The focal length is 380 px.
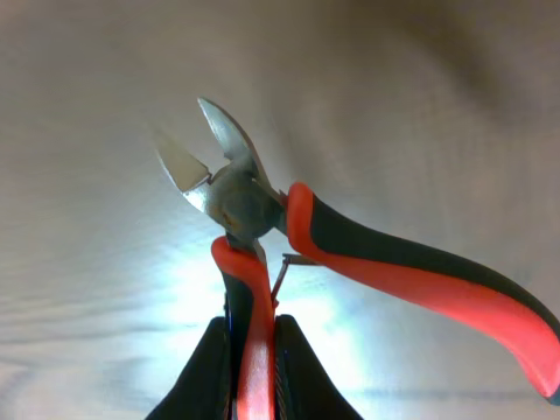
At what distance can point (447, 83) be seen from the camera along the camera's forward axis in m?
0.151

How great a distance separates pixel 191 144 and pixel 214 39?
45 millimetres

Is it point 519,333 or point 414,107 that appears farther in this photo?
point 414,107

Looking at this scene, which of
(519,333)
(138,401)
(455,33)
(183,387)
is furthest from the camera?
(138,401)

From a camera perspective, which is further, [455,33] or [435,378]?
[435,378]

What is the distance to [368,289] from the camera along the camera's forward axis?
181mm

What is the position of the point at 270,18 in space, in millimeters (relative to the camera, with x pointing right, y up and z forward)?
(-4, 76, 149)

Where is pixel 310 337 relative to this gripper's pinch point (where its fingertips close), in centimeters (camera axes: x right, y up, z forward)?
(2.3, -3.0, 9.7)

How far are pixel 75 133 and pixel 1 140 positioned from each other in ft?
0.133

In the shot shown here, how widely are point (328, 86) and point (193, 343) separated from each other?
0.145 meters

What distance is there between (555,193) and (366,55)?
3.71 inches

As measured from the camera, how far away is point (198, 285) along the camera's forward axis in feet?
0.618

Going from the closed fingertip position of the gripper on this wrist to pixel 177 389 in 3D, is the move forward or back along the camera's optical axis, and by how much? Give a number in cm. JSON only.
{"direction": "back", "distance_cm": 3.4}

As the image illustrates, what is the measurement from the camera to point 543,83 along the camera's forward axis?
14.9cm

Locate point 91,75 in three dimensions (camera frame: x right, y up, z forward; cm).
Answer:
(-8.4, 6.0, 16.1)

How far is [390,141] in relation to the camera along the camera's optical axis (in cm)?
16.0

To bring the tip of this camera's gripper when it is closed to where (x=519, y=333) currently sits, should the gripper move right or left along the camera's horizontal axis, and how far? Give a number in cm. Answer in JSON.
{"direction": "right", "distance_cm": 5.9}

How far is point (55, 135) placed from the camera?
0.171 meters

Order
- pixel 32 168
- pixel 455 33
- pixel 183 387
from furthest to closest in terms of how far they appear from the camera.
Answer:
pixel 32 168
pixel 455 33
pixel 183 387

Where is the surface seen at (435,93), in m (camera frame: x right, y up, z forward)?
(0.061, 0.045, 0.153)

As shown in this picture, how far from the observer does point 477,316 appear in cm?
8.2

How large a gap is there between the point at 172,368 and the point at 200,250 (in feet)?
0.248

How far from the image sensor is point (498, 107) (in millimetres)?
153

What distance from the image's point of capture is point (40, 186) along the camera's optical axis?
0.588 feet

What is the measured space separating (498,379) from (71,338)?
22.5 centimetres

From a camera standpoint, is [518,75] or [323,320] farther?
[323,320]

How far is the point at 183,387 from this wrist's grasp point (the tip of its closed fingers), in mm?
35
